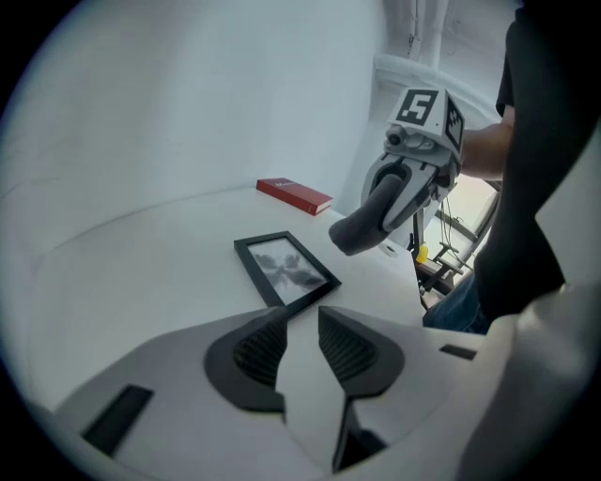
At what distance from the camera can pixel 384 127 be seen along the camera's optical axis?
117.3cm

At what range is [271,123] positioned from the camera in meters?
0.41

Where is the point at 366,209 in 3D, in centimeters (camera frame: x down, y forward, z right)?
(-3.7, 16.7, 8.2)

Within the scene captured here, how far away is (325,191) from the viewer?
1.15 metres

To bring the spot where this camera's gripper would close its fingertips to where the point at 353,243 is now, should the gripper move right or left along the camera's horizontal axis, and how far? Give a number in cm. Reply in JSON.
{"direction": "right", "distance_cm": 5.7}

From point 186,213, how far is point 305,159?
2.087ft

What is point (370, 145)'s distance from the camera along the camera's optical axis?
1313 mm

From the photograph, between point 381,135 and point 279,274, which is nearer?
point 279,274

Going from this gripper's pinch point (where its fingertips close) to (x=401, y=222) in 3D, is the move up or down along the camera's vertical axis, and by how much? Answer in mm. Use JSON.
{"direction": "up", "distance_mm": 75}

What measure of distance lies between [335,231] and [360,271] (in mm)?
138

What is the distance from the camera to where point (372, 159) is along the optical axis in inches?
53.66

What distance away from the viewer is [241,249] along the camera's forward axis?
21.6 cm

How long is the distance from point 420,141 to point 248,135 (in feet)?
1.49

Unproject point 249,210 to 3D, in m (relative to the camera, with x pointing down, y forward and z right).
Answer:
(-0.074, 0.348, -0.135)

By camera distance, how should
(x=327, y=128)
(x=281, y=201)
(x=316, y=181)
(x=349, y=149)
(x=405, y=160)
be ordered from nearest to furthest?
1. (x=405, y=160)
2. (x=281, y=201)
3. (x=327, y=128)
4. (x=316, y=181)
5. (x=349, y=149)

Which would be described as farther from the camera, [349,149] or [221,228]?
[349,149]

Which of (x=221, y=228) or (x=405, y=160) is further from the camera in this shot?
(x=221, y=228)

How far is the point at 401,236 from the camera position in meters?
1.56

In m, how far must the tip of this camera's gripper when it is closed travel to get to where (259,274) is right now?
0.10

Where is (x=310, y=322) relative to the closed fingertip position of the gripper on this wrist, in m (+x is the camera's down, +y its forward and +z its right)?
(0.048, 0.048, 0.002)

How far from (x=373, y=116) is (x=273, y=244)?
1.86 meters

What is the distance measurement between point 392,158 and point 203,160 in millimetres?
430

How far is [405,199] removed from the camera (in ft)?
0.48

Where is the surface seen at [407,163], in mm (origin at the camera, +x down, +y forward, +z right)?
(-102, 152, 142)

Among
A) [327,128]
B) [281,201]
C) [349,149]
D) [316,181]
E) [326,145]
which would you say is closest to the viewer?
[281,201]

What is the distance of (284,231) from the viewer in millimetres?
291
